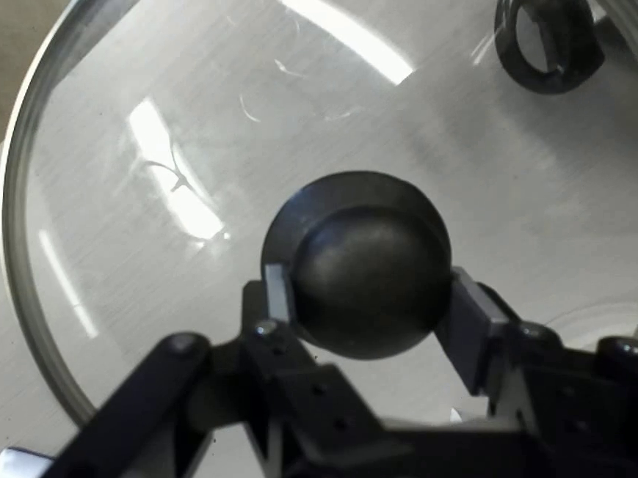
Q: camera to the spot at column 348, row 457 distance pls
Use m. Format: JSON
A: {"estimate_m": 0.081}
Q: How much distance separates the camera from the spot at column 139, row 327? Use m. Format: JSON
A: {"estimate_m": 0.518}
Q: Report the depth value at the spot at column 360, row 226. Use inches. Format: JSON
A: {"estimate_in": 6.0}
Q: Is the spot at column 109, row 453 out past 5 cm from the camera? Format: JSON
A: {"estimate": true}
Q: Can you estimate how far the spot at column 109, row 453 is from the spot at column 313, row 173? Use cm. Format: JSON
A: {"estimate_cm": 39.0}
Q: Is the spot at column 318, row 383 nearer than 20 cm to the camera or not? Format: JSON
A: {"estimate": true}
